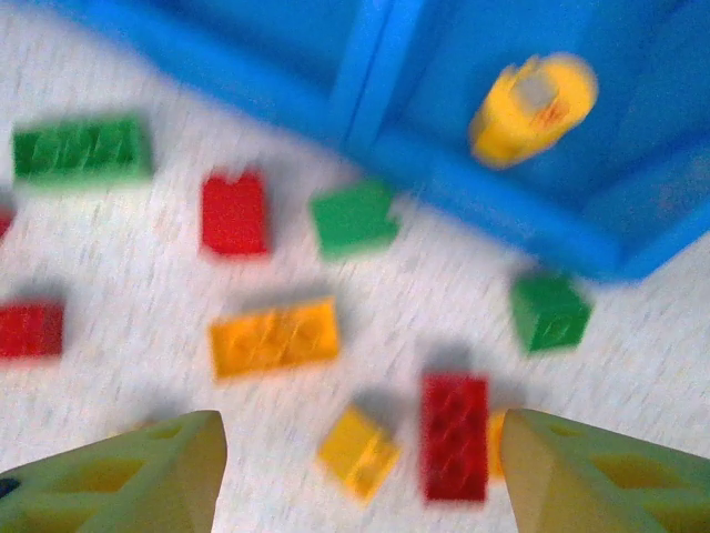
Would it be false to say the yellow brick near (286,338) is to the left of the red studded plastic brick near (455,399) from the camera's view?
No

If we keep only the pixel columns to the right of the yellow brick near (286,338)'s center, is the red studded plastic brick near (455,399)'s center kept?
Yes

